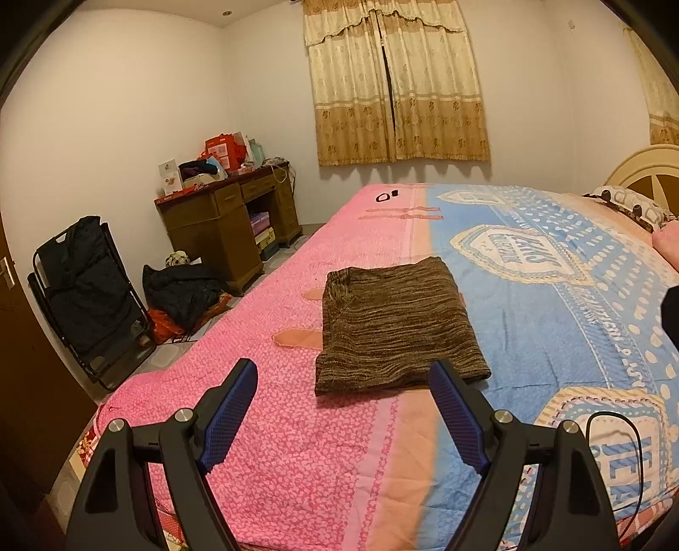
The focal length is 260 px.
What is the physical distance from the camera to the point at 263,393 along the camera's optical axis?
10.75 inches

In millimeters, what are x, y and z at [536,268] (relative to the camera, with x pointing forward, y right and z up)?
(435, 407, 50)

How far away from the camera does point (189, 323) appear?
138.5 cm

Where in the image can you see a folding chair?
(85,297)

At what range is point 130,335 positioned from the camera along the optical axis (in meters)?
1.093

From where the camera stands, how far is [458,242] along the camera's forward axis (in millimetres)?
580

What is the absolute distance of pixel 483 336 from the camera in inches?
12.35

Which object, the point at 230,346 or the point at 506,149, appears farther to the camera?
the point at 506,149

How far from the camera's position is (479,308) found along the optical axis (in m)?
0.366

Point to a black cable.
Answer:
[641, 466]

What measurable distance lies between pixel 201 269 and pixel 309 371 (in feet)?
5.016

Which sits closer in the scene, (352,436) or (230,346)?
(352,436)

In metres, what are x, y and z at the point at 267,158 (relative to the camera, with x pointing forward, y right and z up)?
(2.213, -0.721, 1.293)

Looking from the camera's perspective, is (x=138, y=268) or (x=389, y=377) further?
(x=138, y=268)

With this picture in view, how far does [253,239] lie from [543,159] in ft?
8.284

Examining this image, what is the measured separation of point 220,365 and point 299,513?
0.219m

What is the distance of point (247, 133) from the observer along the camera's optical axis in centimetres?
211.1

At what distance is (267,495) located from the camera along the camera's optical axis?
17.7cm

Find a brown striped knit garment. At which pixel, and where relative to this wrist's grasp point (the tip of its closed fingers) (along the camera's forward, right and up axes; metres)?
(395,326), offset (0.181, 0.065, -0.007)

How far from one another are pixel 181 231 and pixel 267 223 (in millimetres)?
727

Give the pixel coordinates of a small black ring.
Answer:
(384, 197)

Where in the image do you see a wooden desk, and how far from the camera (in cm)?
[229,225], 153.4 cm
